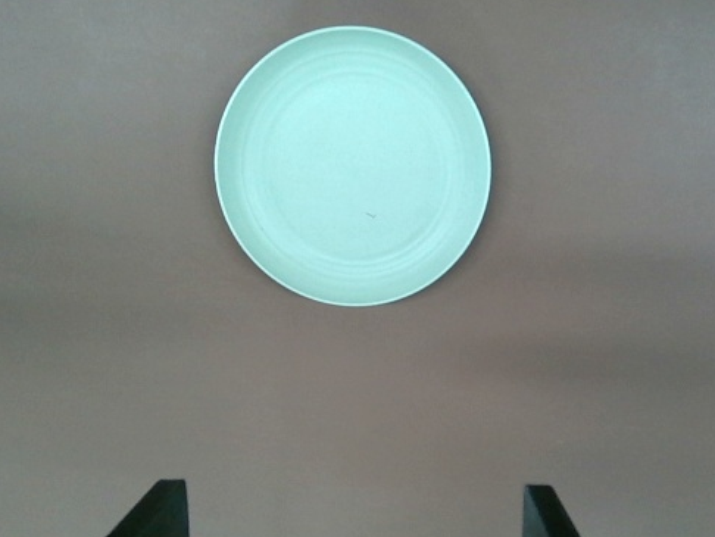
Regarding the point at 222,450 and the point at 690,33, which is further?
the point at 222,450

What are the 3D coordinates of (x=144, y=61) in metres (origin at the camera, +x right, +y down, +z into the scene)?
(-0.176, -0.172, 0.490)

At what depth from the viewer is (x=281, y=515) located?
58.6 cm

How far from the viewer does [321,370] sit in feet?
1.782

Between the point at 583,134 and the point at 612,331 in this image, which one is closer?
the point at 583,134

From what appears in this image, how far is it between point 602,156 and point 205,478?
1.609 feet

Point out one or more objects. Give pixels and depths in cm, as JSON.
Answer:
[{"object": "mint green plate", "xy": [352, 166], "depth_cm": 49.0}]

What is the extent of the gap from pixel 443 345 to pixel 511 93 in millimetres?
229

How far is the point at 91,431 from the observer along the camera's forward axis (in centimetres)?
58.2

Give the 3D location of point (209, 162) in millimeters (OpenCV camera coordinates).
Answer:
(-127, -91, 506)

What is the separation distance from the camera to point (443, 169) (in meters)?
0.480

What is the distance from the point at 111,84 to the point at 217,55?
95mm

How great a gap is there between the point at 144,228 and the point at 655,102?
1.490ft

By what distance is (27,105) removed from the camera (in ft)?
1.667

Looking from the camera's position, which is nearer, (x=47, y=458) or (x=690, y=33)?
(x=690, y=33)

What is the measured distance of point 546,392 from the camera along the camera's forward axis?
527 mm

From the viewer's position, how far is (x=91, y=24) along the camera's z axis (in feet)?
1.598

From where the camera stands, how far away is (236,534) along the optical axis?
0.598 m
